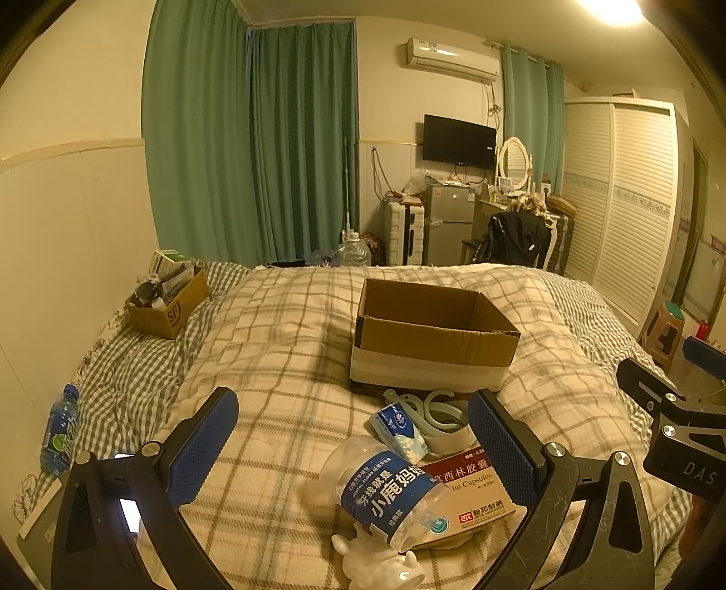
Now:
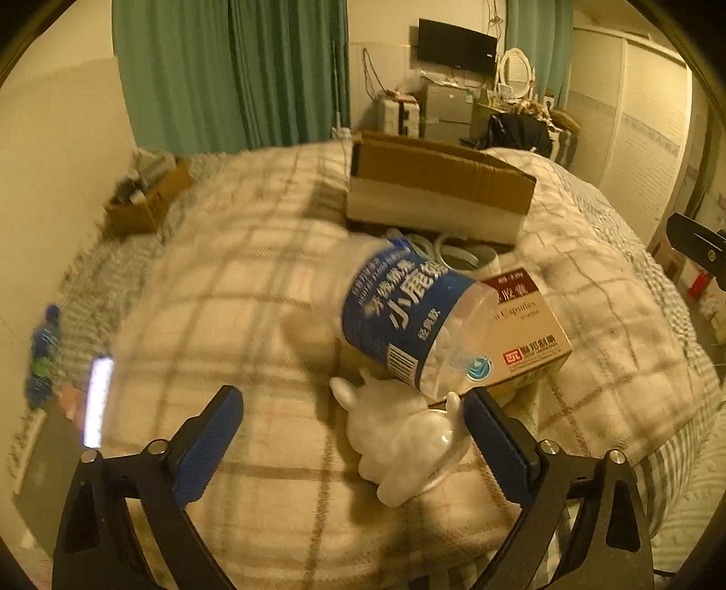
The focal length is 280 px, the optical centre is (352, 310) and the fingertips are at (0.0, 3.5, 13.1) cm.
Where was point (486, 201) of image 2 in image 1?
[472, 362]
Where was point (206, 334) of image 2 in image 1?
[241, 494]
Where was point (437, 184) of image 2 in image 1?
[429, 353]
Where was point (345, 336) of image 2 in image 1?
[342, 506]
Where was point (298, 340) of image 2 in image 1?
[309, 504]
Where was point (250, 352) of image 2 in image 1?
[276, 512]
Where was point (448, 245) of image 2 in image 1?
[436, 402]
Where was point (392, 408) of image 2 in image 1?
[372, 555]
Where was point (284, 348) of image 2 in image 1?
[299, 509]
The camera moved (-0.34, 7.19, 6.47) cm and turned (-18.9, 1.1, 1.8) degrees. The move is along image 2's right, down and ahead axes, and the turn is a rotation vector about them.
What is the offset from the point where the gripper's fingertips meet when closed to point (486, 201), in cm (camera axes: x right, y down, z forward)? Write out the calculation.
Same point in image 1: (472, 362)
Lens distortion: too large to triangulate
Depth ≈ 26.9 cm
Right of the camera ≈ 14.9 cm
Down from the camera ≈ -12.1 cm
From the fingertips = (right, down, depth) - fingertips = (14.9, -12.1, 26.9) - (0.0, 3.5, 13.1) = (14.9, -15.6, 13.8) cm
Between the fingers? no
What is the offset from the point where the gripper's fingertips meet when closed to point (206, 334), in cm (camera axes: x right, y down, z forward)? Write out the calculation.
Same point in image 1: (241, 494)
Lens distortion: too large to triangulate
Depth ≈ 14.9 cm
Right of the camera ≈ -8.7 cm
Down from the camera ≈ 1.4 cm
From the fingertips = (right, down, depth) - fingertips = (-8.7, 1.4, 14.9) - (0.0, 3.5, 13.1) = (-8.7, -2.1, 1.8) cm
Between the fingers? no
